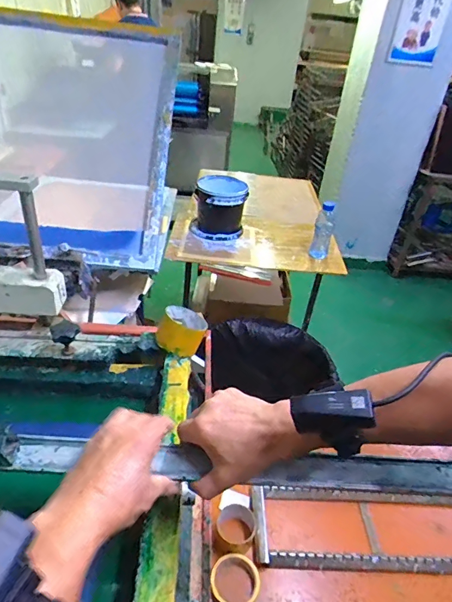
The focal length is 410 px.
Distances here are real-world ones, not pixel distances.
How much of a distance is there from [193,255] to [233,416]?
3.708 feet

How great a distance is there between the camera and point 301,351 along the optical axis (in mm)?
1490

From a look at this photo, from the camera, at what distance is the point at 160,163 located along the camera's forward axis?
137.7 centimetres

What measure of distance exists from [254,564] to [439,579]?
37.6 cm

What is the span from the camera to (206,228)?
1638 millimetres

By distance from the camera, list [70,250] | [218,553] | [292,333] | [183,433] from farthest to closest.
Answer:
[292,333], [70,250], [218,553], [183,433]

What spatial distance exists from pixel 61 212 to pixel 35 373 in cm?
168.3

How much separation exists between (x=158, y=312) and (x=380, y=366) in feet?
4.972

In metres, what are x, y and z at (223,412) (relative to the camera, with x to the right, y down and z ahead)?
(-0.003, 0.118, 0.430)

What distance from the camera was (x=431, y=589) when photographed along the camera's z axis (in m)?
0.807

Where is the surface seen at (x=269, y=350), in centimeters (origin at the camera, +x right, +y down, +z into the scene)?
(16.4, 18.8, 153.7)

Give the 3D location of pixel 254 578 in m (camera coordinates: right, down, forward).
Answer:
(0.056, 0.542, 0.794)

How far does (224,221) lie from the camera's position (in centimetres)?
158.9

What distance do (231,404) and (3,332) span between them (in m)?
0.527

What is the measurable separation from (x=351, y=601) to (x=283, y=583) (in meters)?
0.132

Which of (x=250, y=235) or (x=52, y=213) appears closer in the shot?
(x=250, y=235)

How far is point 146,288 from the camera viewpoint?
62.93 inches

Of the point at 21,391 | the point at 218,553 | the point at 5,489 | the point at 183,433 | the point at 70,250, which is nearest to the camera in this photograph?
the point at 183,433

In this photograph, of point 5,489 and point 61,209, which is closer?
point 5,489

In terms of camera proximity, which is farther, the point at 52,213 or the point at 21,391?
the point at 52,213

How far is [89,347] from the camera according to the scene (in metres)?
0.717

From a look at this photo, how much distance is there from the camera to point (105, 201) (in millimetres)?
2131

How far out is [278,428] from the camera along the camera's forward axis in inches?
16.21
